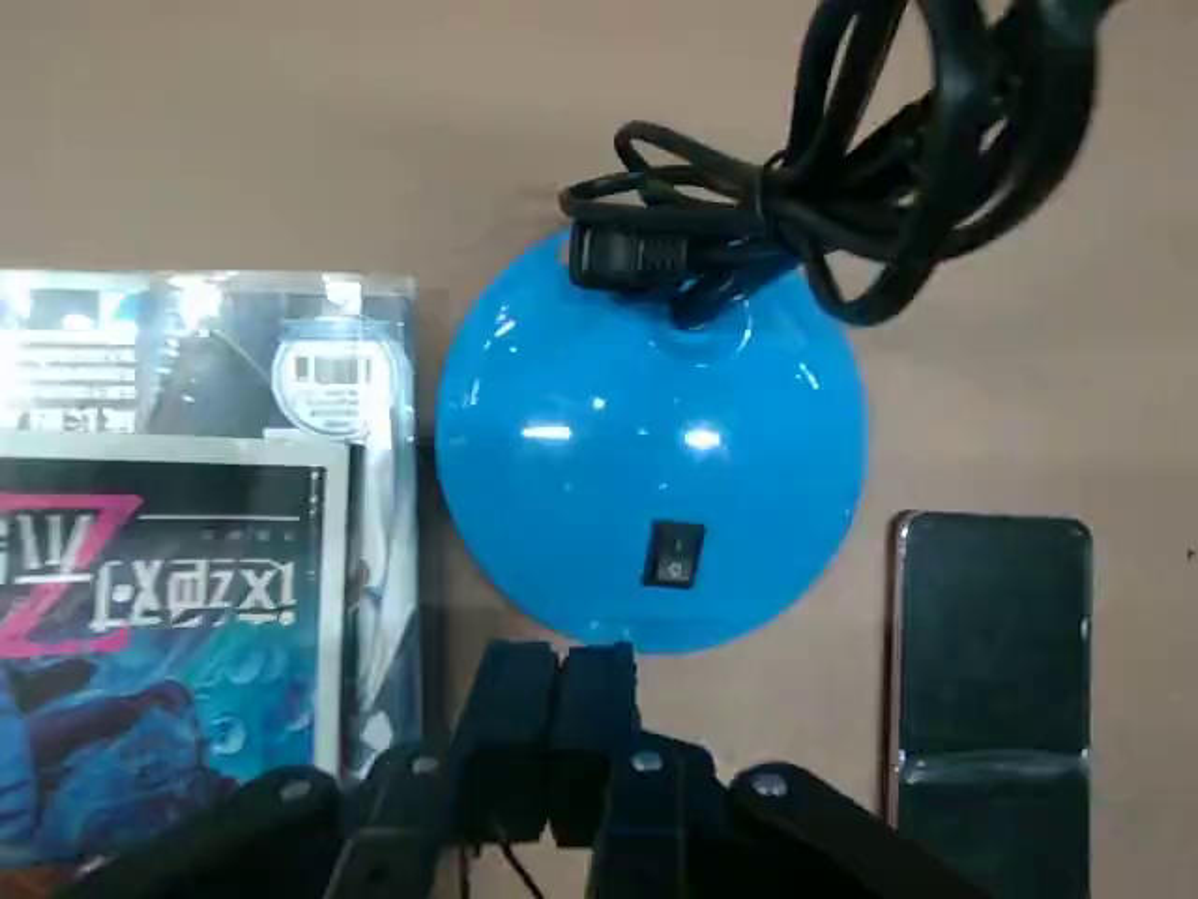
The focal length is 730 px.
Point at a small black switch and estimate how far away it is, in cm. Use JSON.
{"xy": [676, 553], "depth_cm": 19.9}
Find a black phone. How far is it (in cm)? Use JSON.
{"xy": [993, 656], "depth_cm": 24.7}
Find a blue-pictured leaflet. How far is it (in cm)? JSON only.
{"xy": [169, 560], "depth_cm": 19.2}
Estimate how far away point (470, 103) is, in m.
0.23
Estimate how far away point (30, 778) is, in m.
0.18
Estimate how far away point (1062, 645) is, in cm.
25.1
